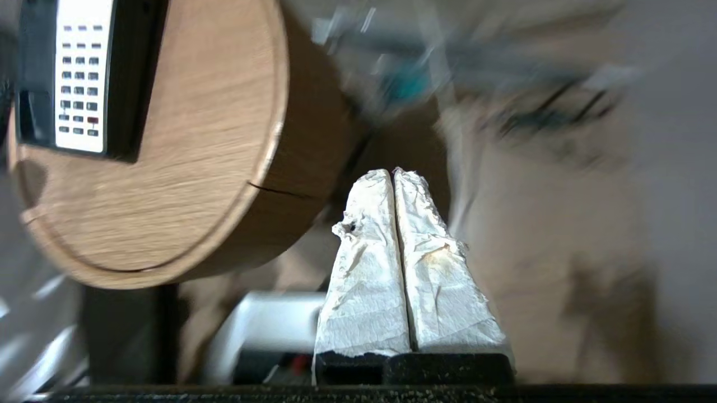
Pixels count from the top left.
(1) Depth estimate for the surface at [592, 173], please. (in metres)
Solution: I'd say 0.732 metres.
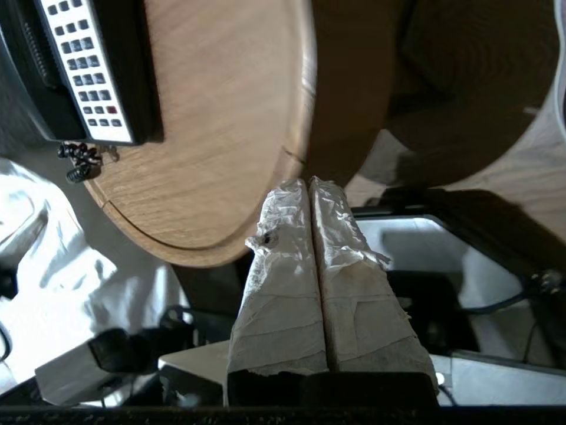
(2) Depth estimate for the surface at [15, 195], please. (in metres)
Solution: I'd say 0.700 metres.
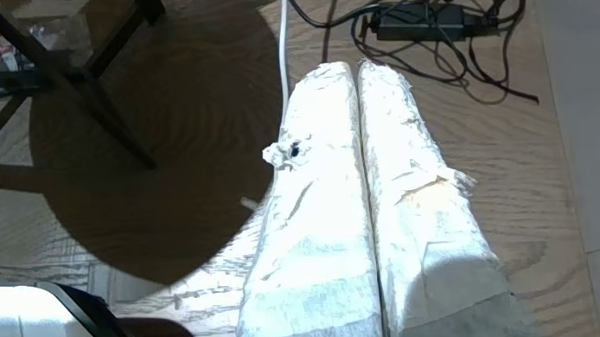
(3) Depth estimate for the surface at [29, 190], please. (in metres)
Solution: I'd say 0.727 metres.
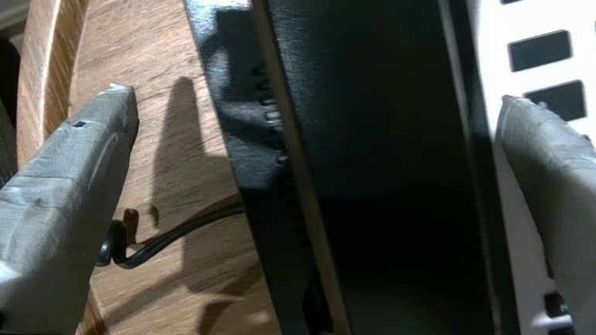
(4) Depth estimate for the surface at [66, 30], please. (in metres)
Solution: I'd say 0.172 metres.
